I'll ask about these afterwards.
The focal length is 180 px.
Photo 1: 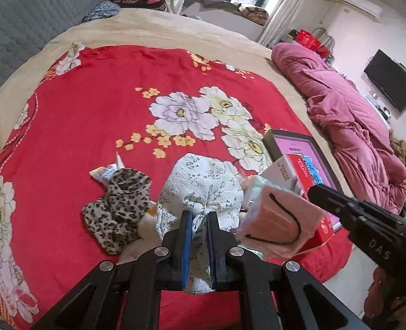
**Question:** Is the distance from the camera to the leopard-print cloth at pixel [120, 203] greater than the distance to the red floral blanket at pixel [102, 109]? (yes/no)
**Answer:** No.

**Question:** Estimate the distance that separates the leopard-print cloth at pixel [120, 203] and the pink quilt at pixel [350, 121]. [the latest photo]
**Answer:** 85.5 cm.

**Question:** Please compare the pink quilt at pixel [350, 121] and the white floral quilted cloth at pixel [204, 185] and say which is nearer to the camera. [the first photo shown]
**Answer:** The white floral quilted cloth.

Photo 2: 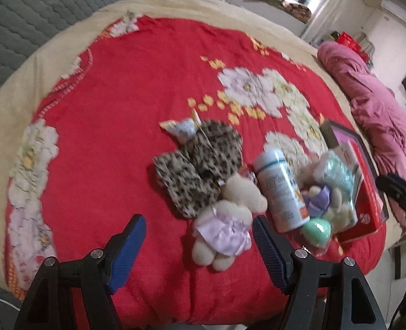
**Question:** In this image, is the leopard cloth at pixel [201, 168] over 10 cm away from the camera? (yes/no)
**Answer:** Yes.

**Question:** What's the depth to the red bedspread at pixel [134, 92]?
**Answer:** 26.1 cm.

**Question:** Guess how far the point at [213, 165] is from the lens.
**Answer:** 18.1 cm.

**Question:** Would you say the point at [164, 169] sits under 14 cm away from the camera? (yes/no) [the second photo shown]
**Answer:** No.

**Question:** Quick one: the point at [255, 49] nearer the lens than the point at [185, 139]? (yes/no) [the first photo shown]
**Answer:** No.

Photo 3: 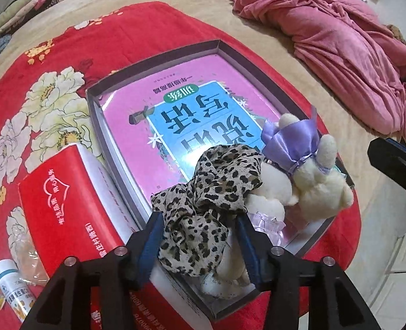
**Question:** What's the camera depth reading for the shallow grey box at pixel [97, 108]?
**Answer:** 19.8 cm.

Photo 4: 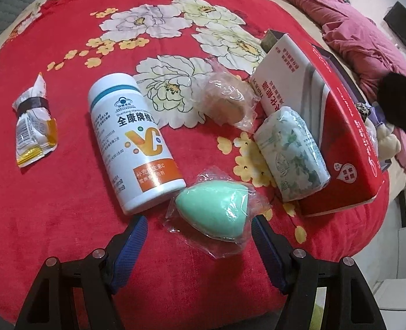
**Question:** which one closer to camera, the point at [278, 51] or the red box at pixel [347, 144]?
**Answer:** The red box at pixel [347, 144].

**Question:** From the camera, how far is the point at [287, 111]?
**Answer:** 13.9 cm.

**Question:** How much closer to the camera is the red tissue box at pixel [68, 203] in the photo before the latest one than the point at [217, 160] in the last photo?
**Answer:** 6.8 cm.

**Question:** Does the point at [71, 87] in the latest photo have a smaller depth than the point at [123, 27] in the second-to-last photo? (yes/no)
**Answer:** Yes.

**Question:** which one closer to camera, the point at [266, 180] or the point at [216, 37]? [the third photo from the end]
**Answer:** The point at [266, 180].

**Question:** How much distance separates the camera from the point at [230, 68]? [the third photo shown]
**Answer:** 25.7 cm.

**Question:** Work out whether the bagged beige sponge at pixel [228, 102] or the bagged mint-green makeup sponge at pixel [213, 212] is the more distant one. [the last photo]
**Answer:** The bagged beige sponge.

